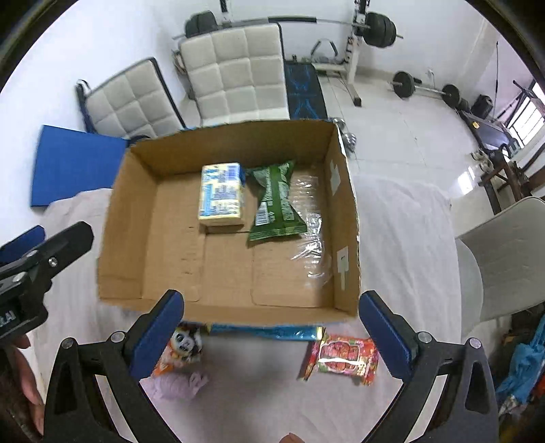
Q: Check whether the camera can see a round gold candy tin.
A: Nope
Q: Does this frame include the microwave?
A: Nope
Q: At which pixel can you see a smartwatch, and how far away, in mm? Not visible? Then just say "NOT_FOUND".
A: NOT_FOUND
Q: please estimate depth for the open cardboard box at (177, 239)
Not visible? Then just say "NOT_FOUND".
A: It's about 313 mm away.
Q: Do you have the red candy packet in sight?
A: Yep
